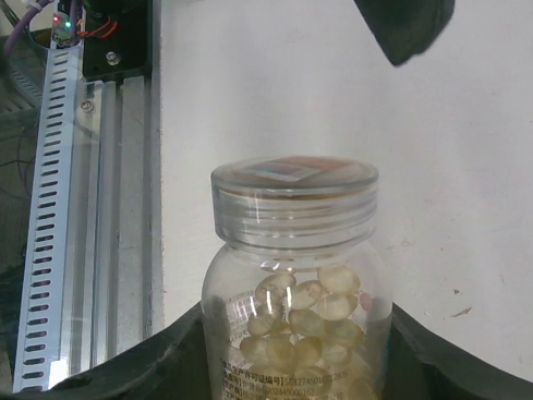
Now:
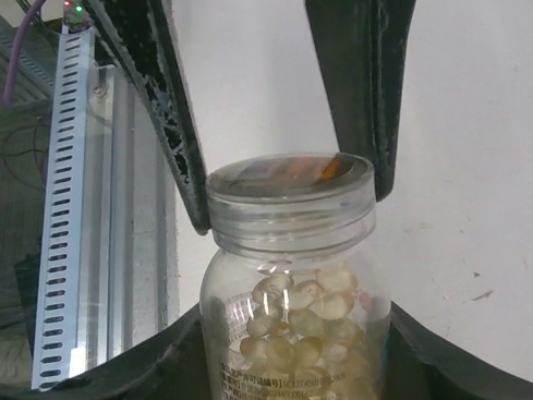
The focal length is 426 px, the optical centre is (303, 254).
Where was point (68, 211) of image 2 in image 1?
[52, 226]
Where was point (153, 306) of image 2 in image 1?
[137, 322]
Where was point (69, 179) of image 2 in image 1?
[54, 193]
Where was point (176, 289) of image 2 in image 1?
[161, 304]
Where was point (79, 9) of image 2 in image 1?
[67, 25]
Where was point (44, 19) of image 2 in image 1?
[31, 30]
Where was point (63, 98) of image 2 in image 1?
[51, 112]
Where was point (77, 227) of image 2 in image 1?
[63, 240]
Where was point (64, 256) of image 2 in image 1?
[48, 271]
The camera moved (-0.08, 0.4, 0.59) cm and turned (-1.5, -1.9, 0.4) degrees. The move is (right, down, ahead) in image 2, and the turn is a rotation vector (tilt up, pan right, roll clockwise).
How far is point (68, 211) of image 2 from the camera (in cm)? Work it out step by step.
Match in image 1: (52, 226)
Lens distortion: small
Corrected for the turn = (52, 226) rotated by (1.5, 1.9, -0.4) degrees = (70, 217)
Shift in y = 217 - 211 = 6 px, too small to triangulate
Depth ≈ 38.5 cm
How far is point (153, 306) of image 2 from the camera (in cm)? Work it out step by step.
Match in image 1: (137, 322)
Lens distortion: small
Corrected for the turn = (137, 322) rotated by (1.5, 1.9, -0.4) degrees = (154, 311)
Shift in y = 311 - 306 = 5 px, too small to triangulate
Depth ≈ 34.7 cm
